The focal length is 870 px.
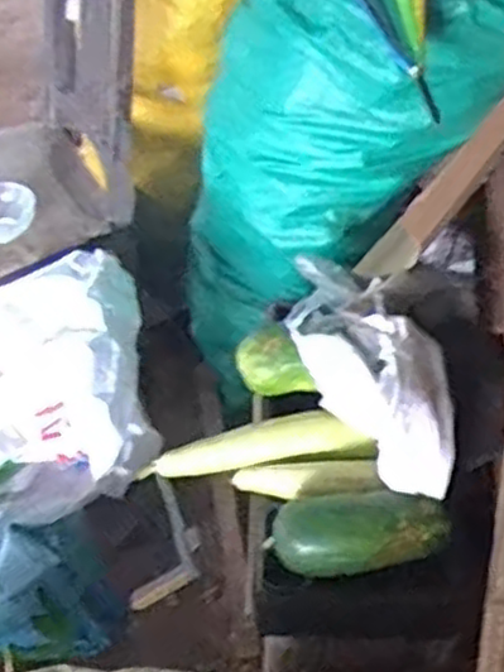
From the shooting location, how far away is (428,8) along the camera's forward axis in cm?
117.1

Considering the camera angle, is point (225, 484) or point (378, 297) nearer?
point (378, 297)

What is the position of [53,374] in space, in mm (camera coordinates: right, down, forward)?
(-277, 54, 1234)

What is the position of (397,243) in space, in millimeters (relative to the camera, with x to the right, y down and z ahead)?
(220, -140, 1312)

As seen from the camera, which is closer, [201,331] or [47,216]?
[47,216]

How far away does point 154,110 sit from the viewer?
1.564m

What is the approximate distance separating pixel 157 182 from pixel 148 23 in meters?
0.447

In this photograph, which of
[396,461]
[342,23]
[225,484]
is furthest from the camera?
[225,484]

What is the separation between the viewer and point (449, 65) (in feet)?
3.949

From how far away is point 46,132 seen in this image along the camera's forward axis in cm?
150.4

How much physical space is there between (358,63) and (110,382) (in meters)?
0.568

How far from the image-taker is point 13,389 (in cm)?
123.9

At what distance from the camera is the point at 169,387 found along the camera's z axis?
62.52 inches

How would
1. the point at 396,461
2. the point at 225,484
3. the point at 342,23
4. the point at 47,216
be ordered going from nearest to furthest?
the point at 396,461, the point at 342,23, the point at 47,216, the point at 225,484

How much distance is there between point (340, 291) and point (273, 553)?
371 mm

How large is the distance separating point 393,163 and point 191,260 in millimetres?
436

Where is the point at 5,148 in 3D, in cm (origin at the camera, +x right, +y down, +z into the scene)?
(-40.2, -30.6, 145.8)

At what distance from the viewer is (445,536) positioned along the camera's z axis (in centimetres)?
109.4

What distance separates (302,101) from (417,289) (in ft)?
1.082

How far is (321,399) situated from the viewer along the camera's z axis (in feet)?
3.897

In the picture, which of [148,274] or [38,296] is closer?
[38,296]

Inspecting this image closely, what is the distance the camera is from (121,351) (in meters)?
1.224

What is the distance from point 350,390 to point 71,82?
0.702 meters
